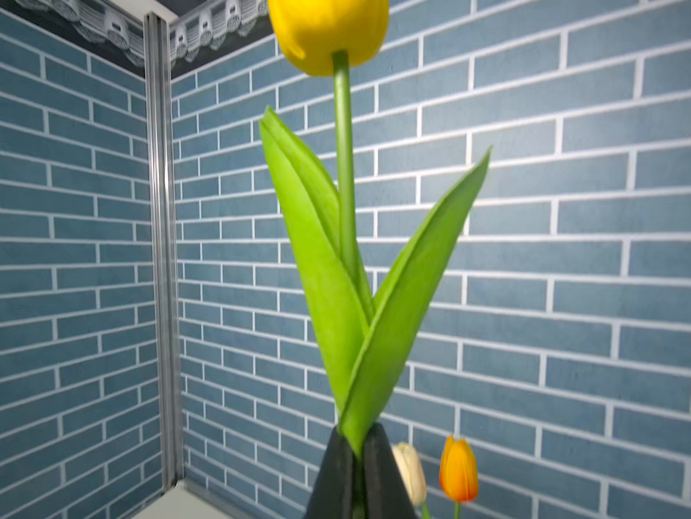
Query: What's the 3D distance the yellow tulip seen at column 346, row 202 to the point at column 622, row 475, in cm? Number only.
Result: 43.6
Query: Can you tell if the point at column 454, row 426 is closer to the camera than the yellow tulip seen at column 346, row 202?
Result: no
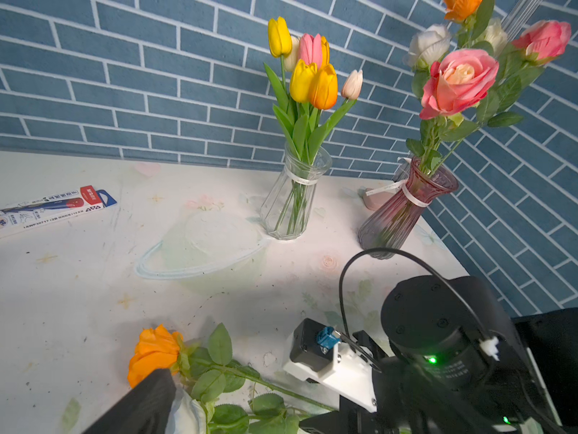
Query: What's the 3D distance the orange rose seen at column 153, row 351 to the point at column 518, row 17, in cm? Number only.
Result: 100.4
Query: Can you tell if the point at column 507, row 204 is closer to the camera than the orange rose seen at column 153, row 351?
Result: no
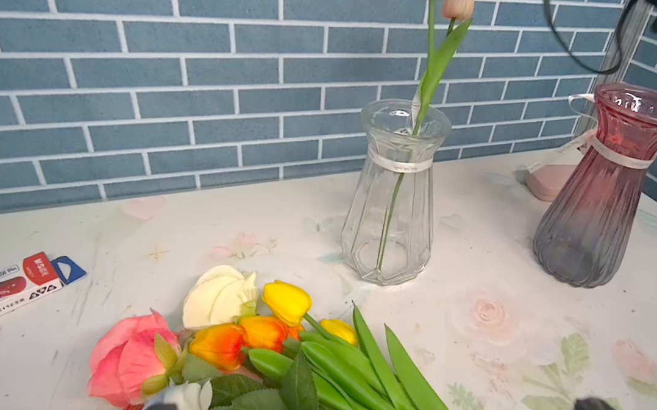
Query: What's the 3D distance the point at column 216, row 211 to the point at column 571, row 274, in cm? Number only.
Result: 46.0
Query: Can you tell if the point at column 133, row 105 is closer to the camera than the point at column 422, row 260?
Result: no
